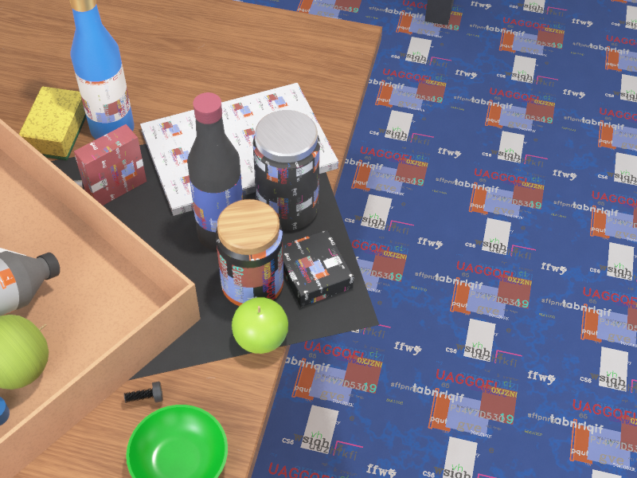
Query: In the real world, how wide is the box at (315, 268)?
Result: About 2.9 inches
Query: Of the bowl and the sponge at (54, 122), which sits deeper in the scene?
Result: The sponge
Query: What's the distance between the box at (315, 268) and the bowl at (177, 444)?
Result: About 10.3 inches
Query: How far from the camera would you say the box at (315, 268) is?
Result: About 44.5 inches
